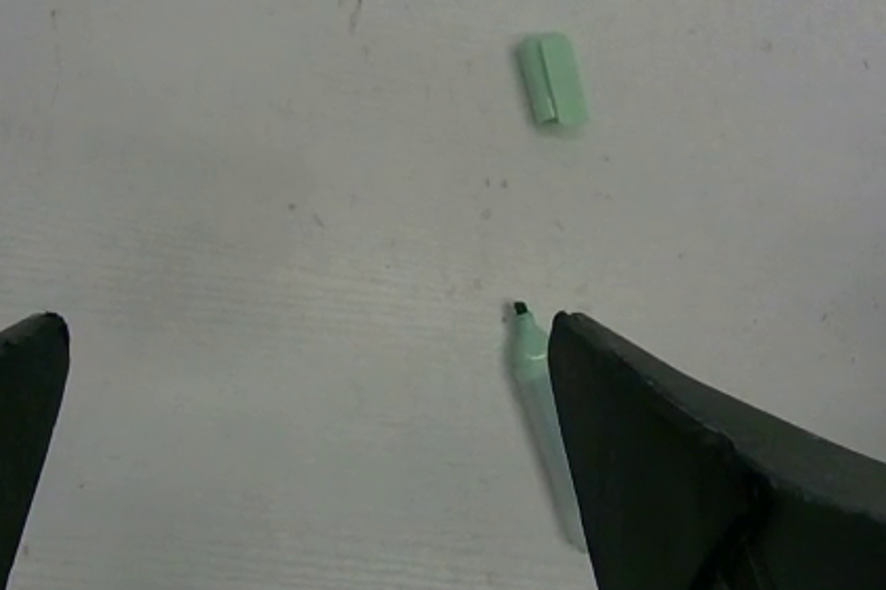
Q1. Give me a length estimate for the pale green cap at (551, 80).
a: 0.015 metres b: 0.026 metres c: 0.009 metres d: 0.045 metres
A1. d

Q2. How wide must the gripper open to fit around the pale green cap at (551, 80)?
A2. 0.025 metres

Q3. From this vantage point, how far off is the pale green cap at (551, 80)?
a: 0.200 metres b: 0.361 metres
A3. b

